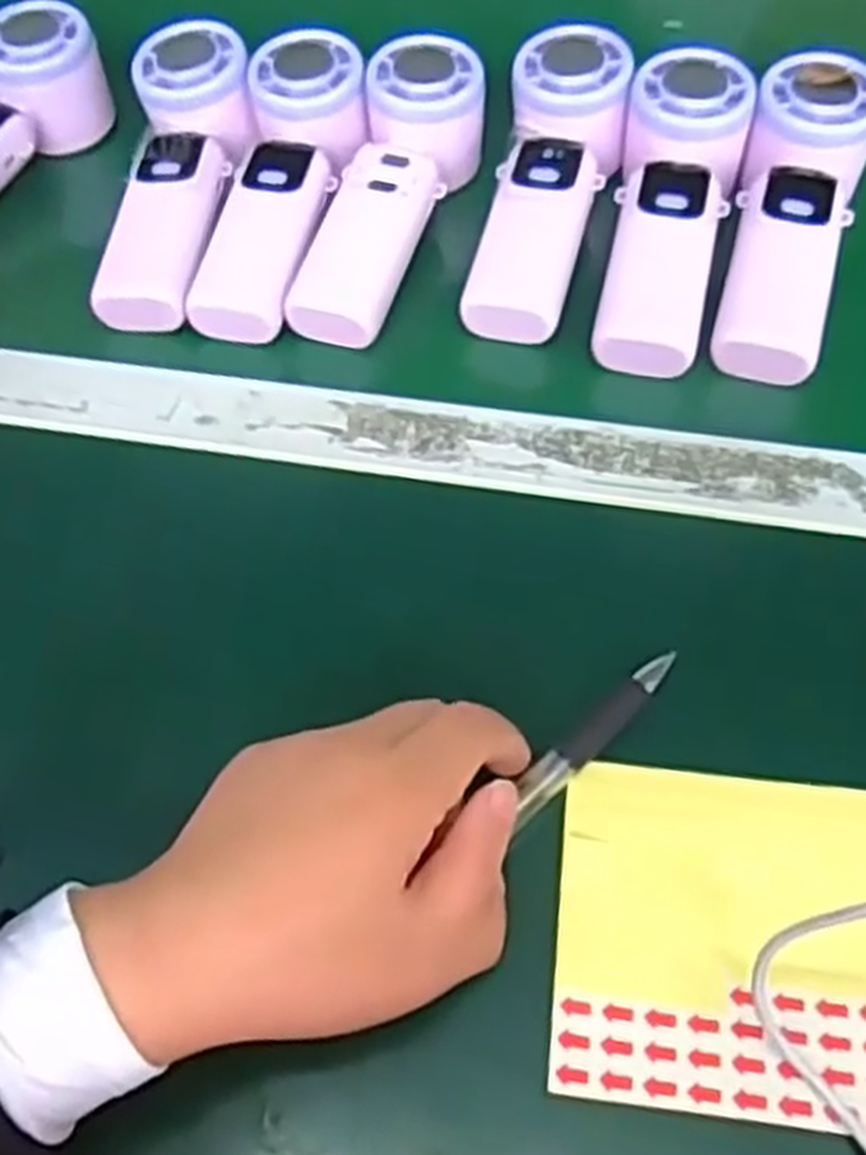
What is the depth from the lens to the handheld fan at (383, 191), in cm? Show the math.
Opposite edges: (451, 37), (344, 349)
Actual size across the line of sight ≈ 15.4 cm
Size in the image = √((451 - 344)² + (349 - 37)²) = 330 px
Focal length ≈ 1100 px
Distance from the camera = focal length · actual size / size in the image = 1100 · 15.4 / 330 = 51.3 cm
